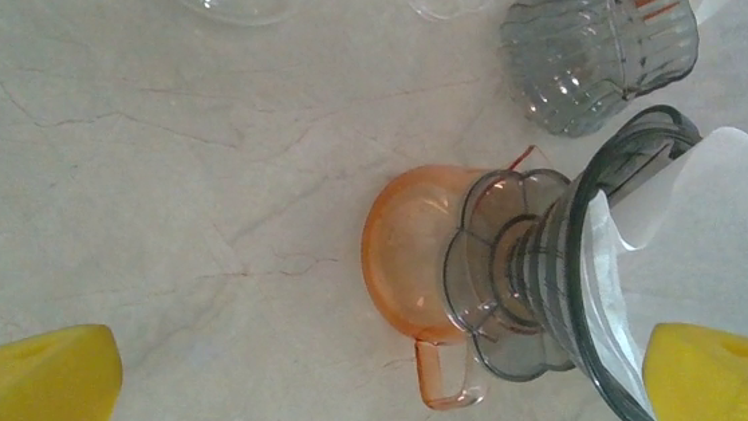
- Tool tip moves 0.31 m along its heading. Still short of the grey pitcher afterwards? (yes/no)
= No
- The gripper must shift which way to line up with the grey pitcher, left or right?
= right
